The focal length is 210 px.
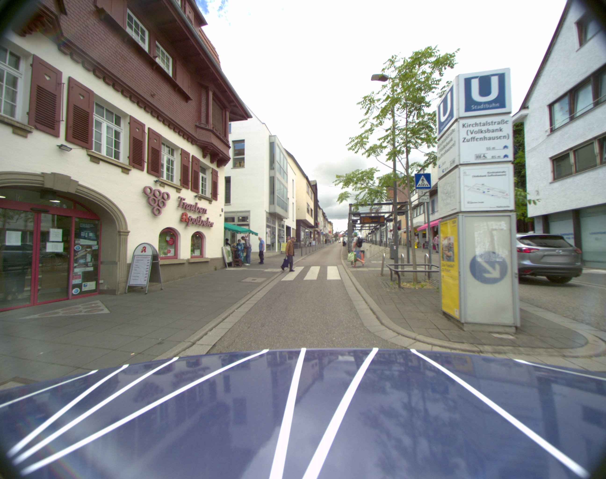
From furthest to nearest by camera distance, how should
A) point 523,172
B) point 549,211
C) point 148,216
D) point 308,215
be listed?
point 308,215 → point 523,172 → point 549,211 → point 148,216

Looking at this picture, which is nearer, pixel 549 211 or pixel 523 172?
pixel 549 211

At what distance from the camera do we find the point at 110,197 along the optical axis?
19.1ft

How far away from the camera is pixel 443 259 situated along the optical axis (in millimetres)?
3730

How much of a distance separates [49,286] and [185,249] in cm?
373

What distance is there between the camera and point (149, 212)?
22.6 ft

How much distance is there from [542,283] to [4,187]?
13.8m

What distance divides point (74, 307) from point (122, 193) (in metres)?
3.18

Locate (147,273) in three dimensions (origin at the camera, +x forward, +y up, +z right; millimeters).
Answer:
(5949, -877, -4392)

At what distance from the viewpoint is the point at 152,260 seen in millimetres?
6234

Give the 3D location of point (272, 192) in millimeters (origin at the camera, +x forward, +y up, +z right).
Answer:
(19263, 4455, -2841)

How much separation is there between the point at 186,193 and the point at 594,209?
16944 millimetres

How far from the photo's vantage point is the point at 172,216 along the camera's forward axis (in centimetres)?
797

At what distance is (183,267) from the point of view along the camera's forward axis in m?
8.42

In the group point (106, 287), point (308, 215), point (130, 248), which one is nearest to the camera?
point (106, 287)

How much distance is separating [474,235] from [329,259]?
12.1m

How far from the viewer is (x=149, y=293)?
6.63 meters

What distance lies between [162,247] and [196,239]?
192 cm

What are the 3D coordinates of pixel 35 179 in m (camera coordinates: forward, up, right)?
(4.39, 1.28, -5.54)

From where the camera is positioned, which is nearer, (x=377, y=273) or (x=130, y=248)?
(x=130, y=248)

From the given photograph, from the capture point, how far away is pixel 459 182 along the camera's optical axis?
3268 mm

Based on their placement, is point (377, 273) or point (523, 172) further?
point (523, 172)

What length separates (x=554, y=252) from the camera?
19.5 ft
